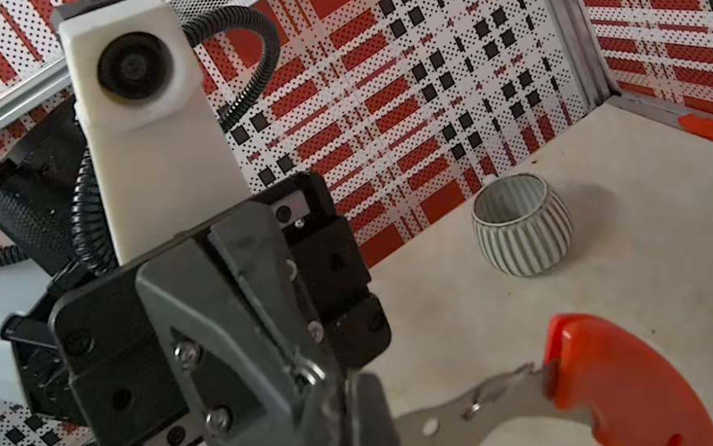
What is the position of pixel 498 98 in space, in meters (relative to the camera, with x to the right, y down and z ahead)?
(0.215, -0.180, 0.803)

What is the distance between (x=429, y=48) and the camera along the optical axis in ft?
2.442

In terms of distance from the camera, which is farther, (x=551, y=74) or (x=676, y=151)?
(x=551, y=74)

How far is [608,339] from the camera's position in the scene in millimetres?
136

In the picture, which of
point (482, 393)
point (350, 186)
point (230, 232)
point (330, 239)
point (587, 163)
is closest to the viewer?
point (482, 393)

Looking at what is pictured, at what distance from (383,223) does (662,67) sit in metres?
0.433

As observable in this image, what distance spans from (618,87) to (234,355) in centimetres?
82.6

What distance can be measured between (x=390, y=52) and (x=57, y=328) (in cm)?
63.5

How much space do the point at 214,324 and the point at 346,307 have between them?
2.84 inches

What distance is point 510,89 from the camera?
2.631ft

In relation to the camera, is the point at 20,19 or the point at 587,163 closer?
the point at 20,19

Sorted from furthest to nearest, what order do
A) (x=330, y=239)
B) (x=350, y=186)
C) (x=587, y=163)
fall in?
1. (x=350, y=186)
2. (x=587, y=163)
3. (x=330, y=239)

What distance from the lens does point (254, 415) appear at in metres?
0.172

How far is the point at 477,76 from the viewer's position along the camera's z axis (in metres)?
0.780

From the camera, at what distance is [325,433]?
3.31 inches

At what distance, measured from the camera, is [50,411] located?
30.2 centimetres

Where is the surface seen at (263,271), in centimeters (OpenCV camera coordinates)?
(-2.6, 1.2, 15.6)

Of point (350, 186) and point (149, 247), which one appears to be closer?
point (149, 247)

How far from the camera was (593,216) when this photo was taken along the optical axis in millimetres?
629

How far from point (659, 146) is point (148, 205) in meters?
0.643

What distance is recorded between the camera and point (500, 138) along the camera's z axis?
2.726ft

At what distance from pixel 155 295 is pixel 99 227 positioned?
5.5 centimetres

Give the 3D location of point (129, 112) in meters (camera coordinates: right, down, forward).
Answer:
(-0.069, -0.032, 0.159)
